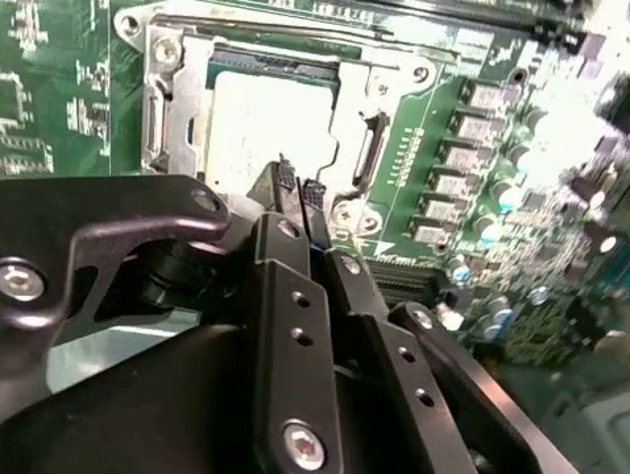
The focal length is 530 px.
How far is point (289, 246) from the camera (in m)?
0.12
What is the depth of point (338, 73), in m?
0.17
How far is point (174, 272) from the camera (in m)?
0.12
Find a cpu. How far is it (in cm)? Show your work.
Pixel: (266, 111)
Edge pixels: (208, 128), (335, 146)
Apparent size = √((335 − 208)² + (146 − 128)²) = 128 px
True size ≈ 4.3 cm
Distance = focal length × true size ÷ apparent size = 530 × 4.3 ÷ 128 = 17.8 cm
